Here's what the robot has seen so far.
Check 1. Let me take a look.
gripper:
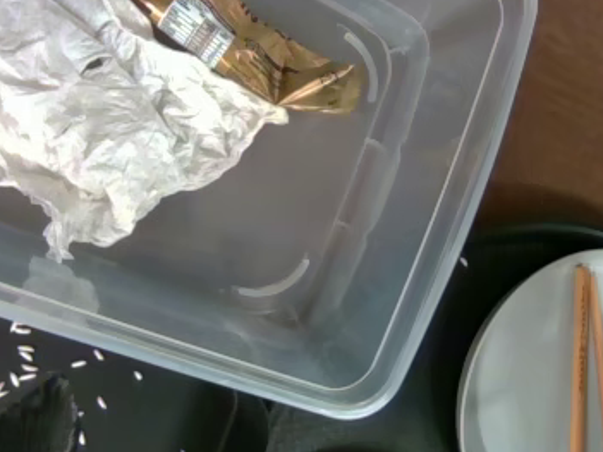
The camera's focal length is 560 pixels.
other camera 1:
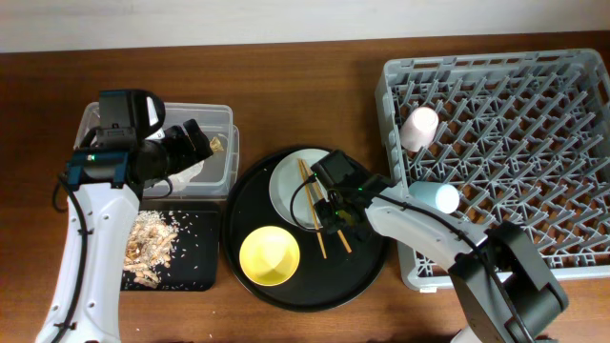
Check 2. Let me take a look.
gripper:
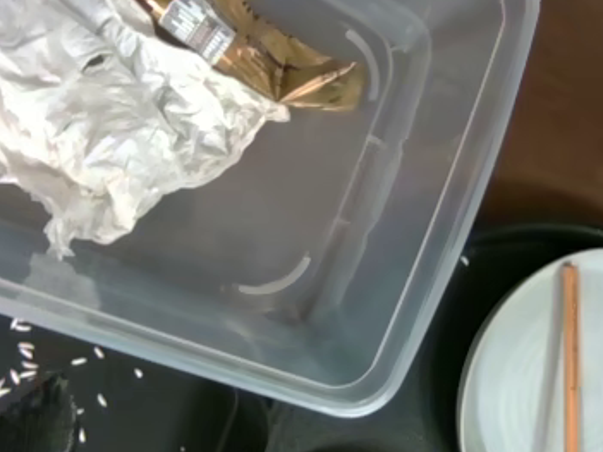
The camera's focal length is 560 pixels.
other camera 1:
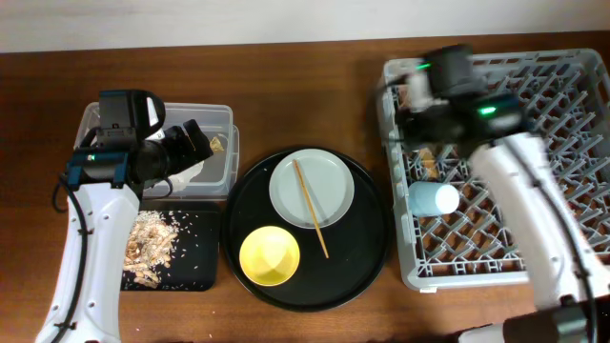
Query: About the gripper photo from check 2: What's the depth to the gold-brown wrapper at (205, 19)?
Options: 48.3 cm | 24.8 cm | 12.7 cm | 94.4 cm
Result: 24.8 cm
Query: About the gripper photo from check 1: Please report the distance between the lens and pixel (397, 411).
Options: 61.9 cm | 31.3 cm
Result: 31.3 cm
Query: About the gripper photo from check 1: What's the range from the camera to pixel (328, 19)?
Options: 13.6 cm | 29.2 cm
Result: 29.2 cm
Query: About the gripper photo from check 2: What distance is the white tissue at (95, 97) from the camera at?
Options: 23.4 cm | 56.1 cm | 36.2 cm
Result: 23.4 cm
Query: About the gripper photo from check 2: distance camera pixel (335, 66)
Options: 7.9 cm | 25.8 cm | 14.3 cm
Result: 25.8 cm
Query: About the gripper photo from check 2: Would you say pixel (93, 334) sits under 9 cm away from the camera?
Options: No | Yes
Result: No
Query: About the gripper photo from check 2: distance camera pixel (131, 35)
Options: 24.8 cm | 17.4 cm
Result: 24.8 cm
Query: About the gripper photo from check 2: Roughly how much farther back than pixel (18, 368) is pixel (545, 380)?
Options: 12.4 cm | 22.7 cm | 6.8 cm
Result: 6.8 cm
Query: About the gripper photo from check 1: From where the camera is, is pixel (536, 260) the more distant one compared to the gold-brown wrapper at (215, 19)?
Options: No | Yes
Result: Yes
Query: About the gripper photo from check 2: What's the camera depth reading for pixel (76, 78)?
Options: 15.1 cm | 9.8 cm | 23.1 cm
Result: 23.1 cm
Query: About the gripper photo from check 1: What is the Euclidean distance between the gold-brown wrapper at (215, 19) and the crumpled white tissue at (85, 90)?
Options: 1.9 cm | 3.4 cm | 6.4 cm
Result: 6.4 cm
